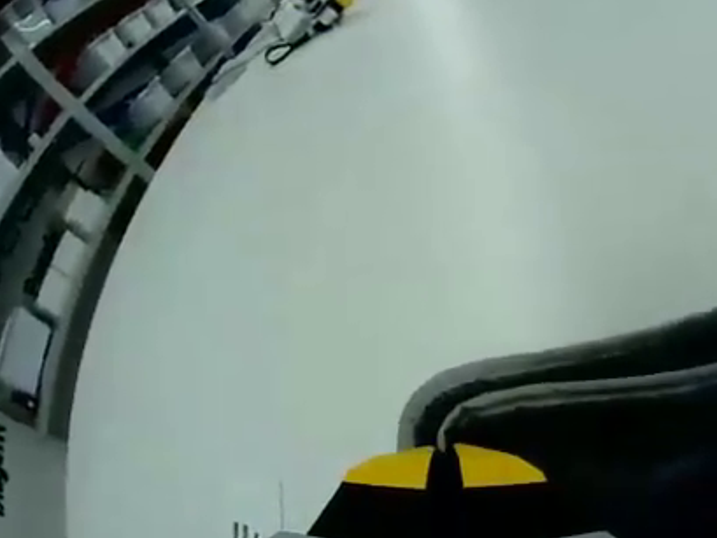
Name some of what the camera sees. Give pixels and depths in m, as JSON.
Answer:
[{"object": "white table", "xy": [539, 179], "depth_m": 0.178}]

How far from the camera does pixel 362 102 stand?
1.108 feet

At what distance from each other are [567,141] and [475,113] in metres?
0.08

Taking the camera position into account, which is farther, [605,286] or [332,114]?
[332,114]

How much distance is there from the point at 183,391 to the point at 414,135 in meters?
0.28

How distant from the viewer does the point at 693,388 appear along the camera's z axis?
0.08 meters

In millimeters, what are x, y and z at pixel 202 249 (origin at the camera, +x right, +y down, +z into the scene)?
(-170, -21, 378)

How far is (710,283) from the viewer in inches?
3.96

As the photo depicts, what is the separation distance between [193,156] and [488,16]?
0.55m

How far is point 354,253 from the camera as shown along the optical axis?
0.23 m

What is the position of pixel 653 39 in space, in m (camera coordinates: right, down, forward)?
(0.212, -0.186, 0.177)

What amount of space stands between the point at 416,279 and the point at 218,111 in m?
0.73

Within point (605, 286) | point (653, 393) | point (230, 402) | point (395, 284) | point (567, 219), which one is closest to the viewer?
point (653, 393)

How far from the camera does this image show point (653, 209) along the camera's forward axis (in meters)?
0.13

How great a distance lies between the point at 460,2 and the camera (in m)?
0.37

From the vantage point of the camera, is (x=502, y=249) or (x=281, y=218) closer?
(x=502, y=249)

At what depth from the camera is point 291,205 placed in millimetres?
306

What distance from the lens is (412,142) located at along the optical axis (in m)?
0.26
